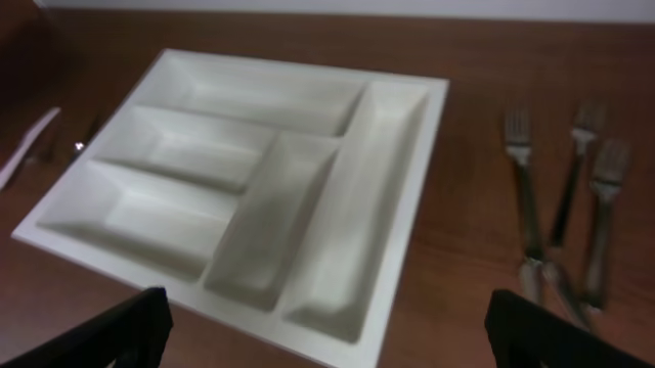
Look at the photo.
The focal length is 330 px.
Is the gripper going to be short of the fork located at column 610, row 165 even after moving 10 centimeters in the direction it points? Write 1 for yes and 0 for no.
1
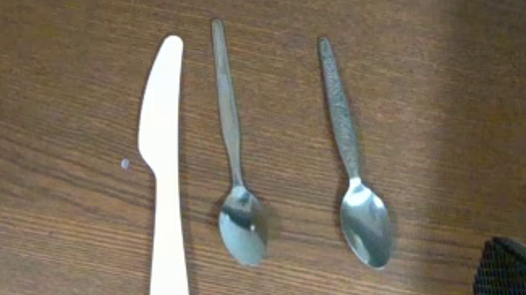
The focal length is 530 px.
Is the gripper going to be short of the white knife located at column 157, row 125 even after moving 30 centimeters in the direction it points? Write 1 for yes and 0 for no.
0
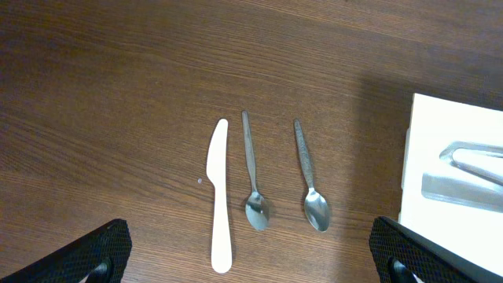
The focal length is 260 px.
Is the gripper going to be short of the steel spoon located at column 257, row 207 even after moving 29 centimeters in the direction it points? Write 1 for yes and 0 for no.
0
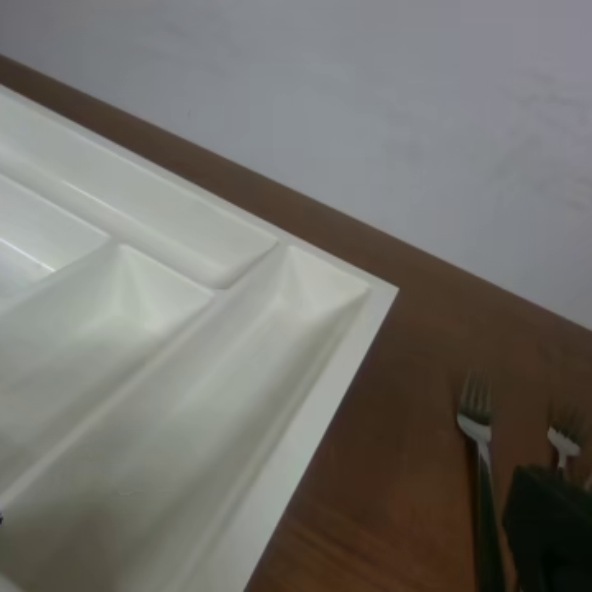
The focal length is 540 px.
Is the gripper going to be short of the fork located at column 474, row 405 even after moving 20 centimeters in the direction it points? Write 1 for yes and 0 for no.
1
